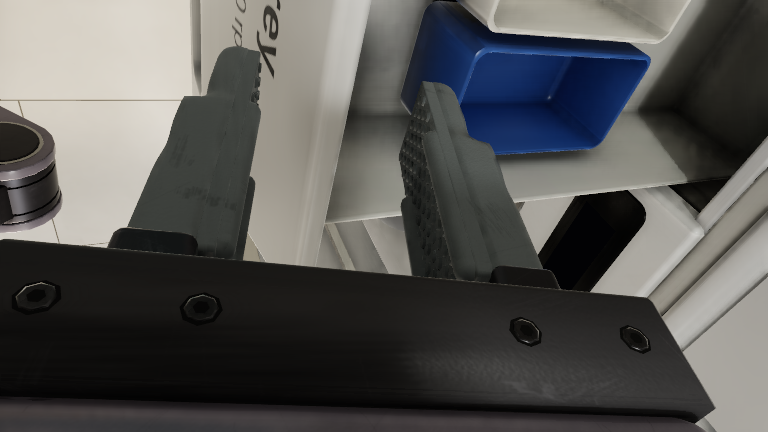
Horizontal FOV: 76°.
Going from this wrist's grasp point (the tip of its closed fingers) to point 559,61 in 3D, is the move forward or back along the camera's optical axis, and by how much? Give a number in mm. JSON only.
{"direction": "forward", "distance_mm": 197}

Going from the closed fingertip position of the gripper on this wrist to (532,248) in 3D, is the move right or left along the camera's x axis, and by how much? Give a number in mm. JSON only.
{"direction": "right", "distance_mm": 44}

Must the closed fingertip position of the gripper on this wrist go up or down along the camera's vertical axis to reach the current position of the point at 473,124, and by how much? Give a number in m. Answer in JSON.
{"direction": "up", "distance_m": 0.026}

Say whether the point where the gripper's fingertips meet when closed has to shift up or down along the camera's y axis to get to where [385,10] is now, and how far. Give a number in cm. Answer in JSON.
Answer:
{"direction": "up", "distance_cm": 8.1}

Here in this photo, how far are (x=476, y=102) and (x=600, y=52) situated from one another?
87 mm

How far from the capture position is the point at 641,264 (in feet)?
1.223

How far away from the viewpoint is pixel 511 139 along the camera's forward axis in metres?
0.314

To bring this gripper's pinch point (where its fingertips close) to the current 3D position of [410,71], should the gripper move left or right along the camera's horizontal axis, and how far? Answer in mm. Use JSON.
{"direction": "right", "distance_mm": 30}

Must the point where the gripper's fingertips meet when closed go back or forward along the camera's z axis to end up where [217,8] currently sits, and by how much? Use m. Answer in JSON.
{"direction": "forward", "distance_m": 0.044}

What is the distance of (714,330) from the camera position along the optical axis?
0.330 meters

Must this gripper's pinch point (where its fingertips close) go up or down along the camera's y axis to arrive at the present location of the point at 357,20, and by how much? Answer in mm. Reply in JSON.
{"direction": "up", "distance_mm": 20}

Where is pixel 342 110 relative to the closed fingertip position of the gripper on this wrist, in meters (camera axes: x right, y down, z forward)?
(0.002, 0.001, 0.001)

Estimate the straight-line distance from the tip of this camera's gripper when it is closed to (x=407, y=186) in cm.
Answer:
3.2

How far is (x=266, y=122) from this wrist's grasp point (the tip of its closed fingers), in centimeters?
4.3

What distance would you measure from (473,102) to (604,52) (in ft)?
0.291

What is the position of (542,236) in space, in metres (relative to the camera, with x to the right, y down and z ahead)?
(0.149, 0.019, 0.464)

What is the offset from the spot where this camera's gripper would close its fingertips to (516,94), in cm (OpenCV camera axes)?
(10.9, -5.4, 20.3)

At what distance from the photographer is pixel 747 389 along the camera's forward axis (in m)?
0.315

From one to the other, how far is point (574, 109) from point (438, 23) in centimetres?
13.7

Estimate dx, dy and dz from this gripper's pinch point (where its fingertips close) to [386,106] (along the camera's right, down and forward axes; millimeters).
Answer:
(16, -38, 170)
